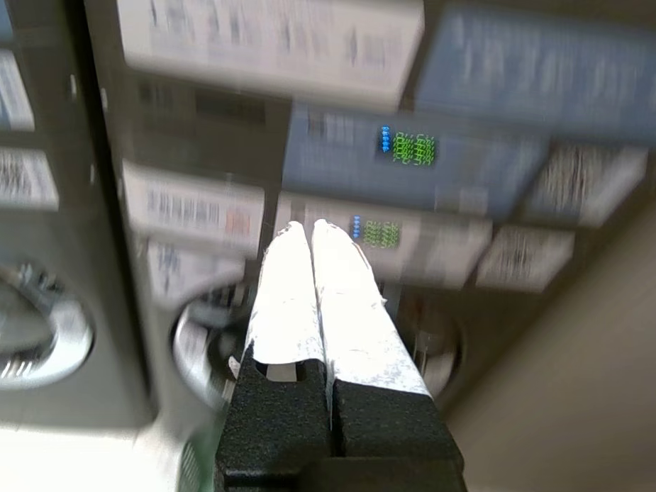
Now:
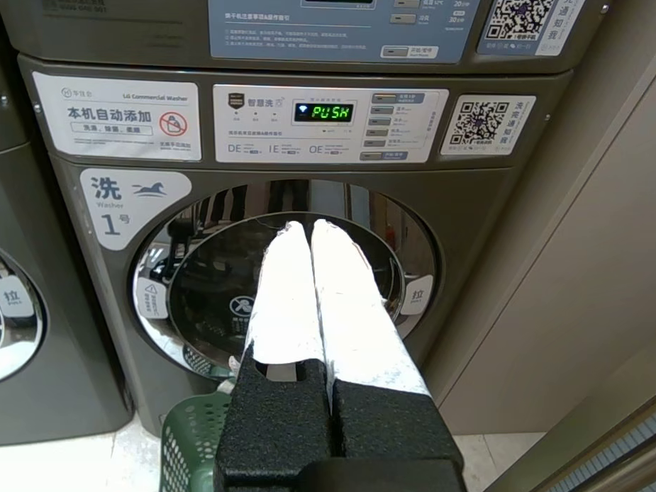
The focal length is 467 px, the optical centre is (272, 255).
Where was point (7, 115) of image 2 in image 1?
[93, 189]
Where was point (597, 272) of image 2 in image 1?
[611, 385]
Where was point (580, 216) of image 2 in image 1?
[601, 341]
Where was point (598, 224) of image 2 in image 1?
[618, 349]
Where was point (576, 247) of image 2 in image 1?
[594, 363]
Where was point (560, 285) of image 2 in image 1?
[573, 389]
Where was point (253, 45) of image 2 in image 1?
[321, 178]
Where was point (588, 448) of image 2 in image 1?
out of view
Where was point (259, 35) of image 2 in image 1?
[327, 172]
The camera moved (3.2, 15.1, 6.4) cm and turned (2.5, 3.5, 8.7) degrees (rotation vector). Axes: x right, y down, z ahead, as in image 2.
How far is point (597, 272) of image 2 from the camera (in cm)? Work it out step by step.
Same point in image 1: (611, 385)
Lens distortion: small
Without the rotation = (611, 385) rotated by (-2.5, -3.5, -8.7) degrees = (589, 352)
Shift in y = 352 - 272 = 80 px
Pixels from centre = 352 - 255 = 97 px
Depth = (focal length * move down - pixels from centre * move ahead) / shift = (467 * 15.1 - 97 * 6.4) / 80 = (7051.7 - 620.8) / 80 = 6430.9 / 80 = 80.4 cm
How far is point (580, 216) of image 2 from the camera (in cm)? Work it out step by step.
Same point in image 1: (601, 341)
Lens distortion: small
Without the rotation = (601, 341) rotated by (-2.5, -3.5, -8.7) degrees = (572, 311)
Shift in y = 311 - 216 = 95 px
Pixels from centre = 311 - 255 = 56 px
Depth = (focal length * move down - pixels from centre * move ahead) / shift = (467 * 15.1 - 56 * 6.4) / 95 = (7051.7 - 358.4) / 95 = 6693.3 / 95 = 70.5 cm
